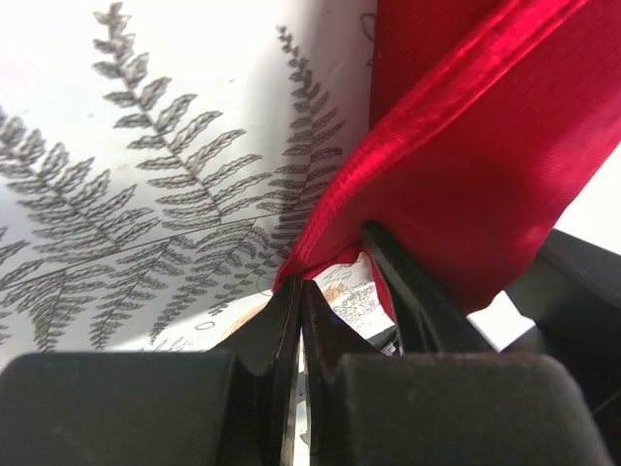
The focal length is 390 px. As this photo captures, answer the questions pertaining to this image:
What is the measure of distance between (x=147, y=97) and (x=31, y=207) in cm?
2.7

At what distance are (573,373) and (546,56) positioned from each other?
111 millimetres

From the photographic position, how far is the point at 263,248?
12.2 cm

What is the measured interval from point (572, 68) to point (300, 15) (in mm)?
55

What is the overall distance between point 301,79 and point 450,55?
1.16 inches

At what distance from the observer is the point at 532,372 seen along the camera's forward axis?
0.032 meters

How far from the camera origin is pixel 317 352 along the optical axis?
0.076m

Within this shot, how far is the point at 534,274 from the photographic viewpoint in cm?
13.7

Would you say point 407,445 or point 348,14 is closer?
point 407,445

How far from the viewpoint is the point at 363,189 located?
0.357 ft

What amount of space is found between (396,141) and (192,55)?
0.161 feet

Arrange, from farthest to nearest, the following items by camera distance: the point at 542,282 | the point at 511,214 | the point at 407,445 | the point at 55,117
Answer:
1. the point at 542,282
2. the point at 511,214
3. the point at 55,117
4. the point at 407,445

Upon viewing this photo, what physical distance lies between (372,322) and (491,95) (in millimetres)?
272

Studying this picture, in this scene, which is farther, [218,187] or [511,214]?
[511,214]

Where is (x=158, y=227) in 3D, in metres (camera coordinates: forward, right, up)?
(0.086, -0.034, 0.001)

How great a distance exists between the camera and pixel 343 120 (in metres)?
0.098

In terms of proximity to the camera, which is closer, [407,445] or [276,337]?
[407,445]

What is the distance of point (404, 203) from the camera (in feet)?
0.383

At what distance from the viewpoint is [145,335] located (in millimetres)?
119

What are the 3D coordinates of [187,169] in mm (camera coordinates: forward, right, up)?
(79, -25, 13)

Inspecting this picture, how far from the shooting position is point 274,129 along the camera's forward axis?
8.5cm

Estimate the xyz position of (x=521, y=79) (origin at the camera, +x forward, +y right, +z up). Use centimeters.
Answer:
(8.0, 4.3, 3.2)

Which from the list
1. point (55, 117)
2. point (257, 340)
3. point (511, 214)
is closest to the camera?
point (55, 117)
